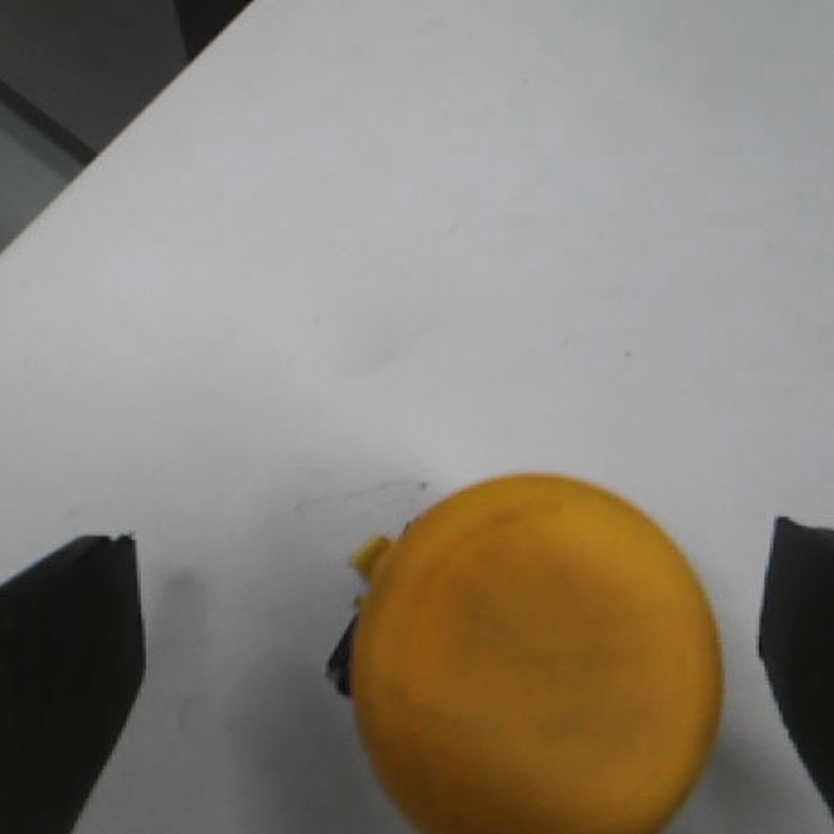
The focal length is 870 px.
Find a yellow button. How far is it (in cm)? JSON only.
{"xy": [535, 658], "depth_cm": 8.9}
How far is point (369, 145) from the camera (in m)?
0.187
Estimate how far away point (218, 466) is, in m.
0.165
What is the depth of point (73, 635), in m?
0.086
